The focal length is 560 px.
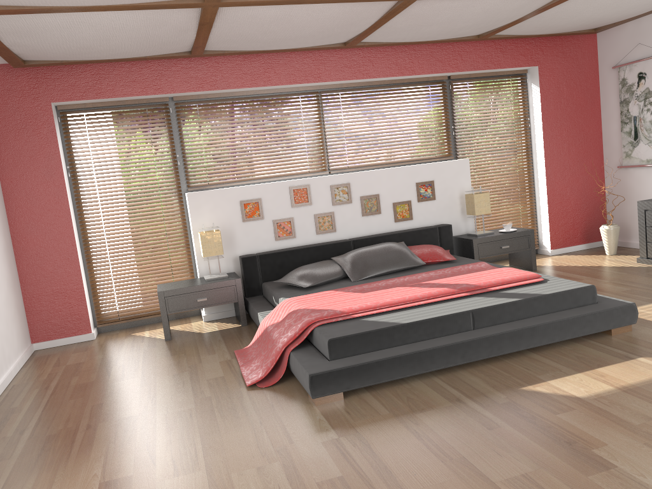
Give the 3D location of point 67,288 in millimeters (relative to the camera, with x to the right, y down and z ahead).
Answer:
(-2289, 391, 4994)

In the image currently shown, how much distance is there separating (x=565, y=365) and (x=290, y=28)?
2992 mm

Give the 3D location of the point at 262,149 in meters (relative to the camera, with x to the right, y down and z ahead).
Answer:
(-0.62, -0.93, 5.54)

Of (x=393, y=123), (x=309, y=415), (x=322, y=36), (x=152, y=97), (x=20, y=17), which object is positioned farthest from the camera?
(x=393, y=123)

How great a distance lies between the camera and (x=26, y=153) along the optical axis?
481 cm

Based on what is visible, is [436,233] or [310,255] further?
[436,233]

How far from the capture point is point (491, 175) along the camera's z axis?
249 inches

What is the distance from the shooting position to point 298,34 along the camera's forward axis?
4369mm

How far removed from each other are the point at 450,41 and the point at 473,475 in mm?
4465

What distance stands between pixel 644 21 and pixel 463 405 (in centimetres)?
491

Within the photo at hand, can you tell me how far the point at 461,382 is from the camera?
124 inches

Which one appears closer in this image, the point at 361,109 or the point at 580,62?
the point at 361,109

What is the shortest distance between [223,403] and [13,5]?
256 cm

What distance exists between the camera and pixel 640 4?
16.0ft

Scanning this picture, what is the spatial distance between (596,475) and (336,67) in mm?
4365

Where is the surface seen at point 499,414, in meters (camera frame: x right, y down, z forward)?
(0.83, 0.81, 2.70)

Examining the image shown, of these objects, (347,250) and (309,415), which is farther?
(347,250)

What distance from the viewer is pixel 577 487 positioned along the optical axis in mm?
2063

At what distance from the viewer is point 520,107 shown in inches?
250

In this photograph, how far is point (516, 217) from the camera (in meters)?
6.47

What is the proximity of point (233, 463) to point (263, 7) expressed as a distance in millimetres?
2840

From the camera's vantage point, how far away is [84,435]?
3042 mm

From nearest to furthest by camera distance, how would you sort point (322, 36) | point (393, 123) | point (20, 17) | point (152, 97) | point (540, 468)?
point (540, 468), point (20, 17), point (322, 36), point (152, 97), point (393, 123)
